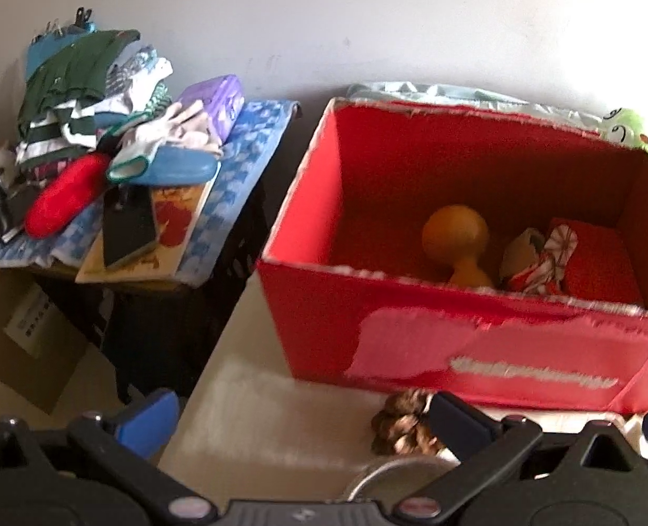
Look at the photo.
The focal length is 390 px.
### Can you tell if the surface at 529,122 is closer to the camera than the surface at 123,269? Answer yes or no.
yes

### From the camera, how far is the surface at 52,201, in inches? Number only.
17.6

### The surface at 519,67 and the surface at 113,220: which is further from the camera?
surface at 519,67

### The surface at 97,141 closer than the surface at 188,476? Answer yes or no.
no

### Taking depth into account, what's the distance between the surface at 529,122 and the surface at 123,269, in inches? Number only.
17.0

